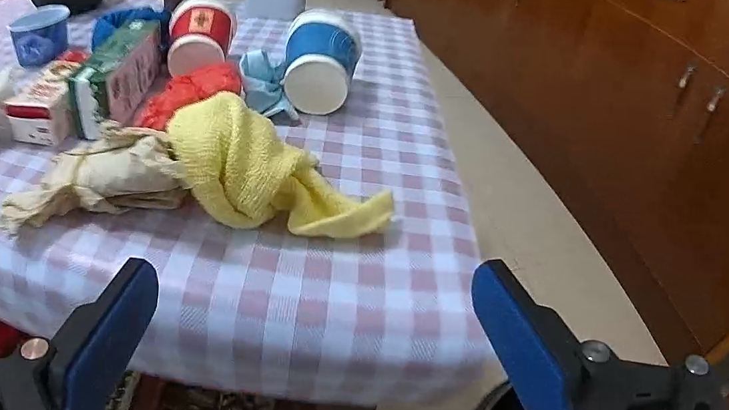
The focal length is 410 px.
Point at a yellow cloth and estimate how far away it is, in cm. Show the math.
Position in the image: (244, 176)
Edge pixels: (169, 122), (353, 237)
Size in pixels = √((353 − 169)² + (237 − 122)²) = 217 px
Real size ≈ 12.1 cm
Depth = focal length × real size ÷ size in pixels = 410 × 12.1 ÷ 217 = 22.9 cm
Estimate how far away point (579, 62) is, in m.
0.906
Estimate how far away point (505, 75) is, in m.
1.254
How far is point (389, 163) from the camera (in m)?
0.298
